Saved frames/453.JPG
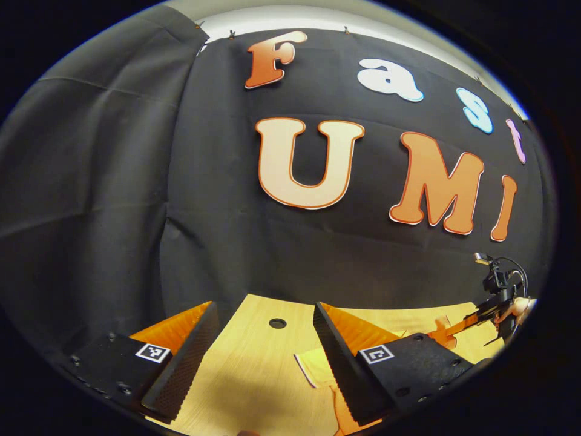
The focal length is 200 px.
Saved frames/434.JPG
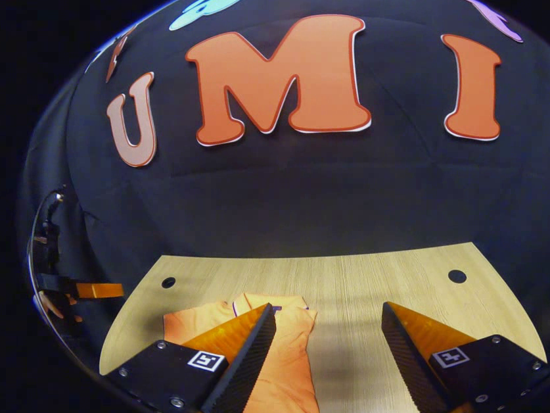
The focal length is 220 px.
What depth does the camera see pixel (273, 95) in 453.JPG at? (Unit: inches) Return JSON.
{"answer_in": 21.8}
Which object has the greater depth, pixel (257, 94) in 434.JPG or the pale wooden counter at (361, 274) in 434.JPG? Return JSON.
{"answer": "pale wooden counter at (361, 274) in 434.JPG"}
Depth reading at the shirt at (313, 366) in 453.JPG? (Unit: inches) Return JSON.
{"answer_in": 13.8}
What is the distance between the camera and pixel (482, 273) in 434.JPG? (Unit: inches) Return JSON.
{"answer_in": 11.9}
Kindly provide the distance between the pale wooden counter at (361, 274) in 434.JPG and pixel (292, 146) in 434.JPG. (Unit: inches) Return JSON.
{"answer_in": 14.5}
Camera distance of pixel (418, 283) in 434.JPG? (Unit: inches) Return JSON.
{"answer_in": 14.6}
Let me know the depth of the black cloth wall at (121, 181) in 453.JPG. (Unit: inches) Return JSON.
{"answer_in": 15.5}
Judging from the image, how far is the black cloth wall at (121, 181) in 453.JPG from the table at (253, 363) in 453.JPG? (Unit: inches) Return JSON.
{"answer_in": 26.3}
